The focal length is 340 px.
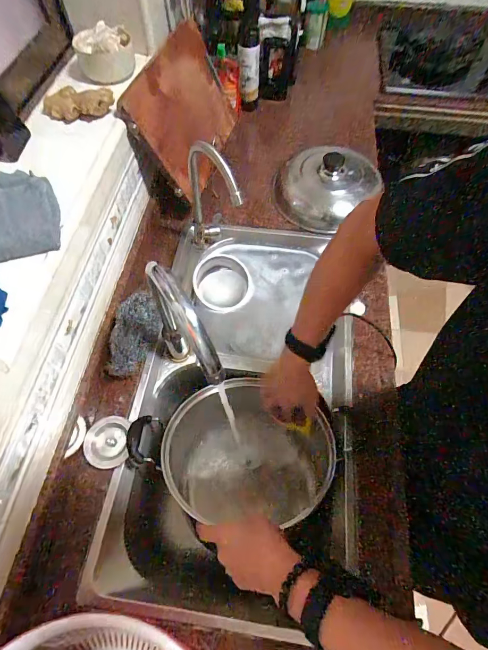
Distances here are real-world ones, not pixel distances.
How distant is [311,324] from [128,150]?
0.490 m

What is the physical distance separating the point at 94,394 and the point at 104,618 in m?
0.307

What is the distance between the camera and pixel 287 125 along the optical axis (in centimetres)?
90.1

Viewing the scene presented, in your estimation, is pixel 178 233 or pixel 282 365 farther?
pixel 178 233

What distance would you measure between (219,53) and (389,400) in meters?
0.901

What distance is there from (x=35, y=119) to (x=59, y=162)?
0.283ft

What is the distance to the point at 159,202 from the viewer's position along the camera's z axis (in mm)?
752

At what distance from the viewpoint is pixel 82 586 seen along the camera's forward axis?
1.567ft

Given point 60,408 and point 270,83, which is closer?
point 60,408

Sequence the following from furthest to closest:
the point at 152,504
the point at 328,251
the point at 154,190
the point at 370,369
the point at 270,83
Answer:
1. the point at 270,83
2. the point at 154,190
3. the point at 370,369
4. the point at 152,504
5. the point at 328,251

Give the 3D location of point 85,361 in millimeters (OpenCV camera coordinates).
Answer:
(-266, 61, 575)

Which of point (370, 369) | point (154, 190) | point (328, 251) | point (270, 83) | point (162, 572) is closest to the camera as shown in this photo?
point (328, 251)

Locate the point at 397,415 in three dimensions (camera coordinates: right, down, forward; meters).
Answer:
(0.277, 0.164, 0.616)

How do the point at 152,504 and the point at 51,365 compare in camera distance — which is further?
the point at 152,504

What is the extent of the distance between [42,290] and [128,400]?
250mm

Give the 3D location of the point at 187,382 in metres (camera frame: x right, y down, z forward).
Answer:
(-0.113, 0.116, 0.689)

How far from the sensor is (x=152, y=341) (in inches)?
25.24

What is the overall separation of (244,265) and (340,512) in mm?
522

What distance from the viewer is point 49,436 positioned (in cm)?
51.0

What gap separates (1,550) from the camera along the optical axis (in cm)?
43.8

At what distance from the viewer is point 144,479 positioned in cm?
59.7

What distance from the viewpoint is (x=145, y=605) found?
0.486 metres

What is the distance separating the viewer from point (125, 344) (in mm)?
610
